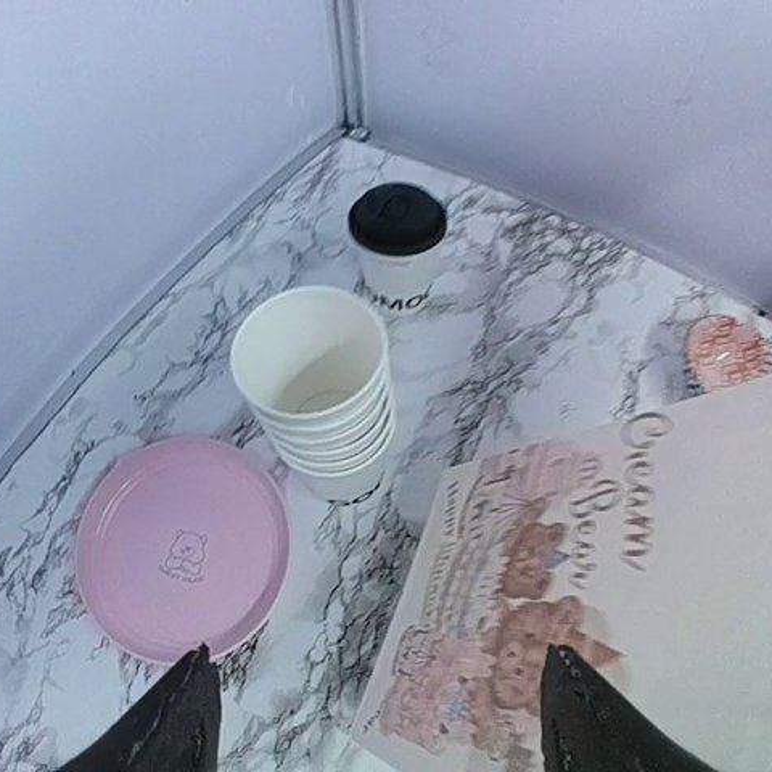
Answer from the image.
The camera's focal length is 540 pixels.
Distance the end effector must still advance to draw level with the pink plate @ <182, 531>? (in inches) The pink plate @ <182, 531>: 11.5in.
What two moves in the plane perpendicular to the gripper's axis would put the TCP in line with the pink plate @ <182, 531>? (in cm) Go 16.8cm to the left and 20.4cm down.
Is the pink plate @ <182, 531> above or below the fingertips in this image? The pink plate @ <182, 531> appears above the fingertips in the image.
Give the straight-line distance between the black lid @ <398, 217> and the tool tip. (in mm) The black lid @ <398, 217> is 419mm away.
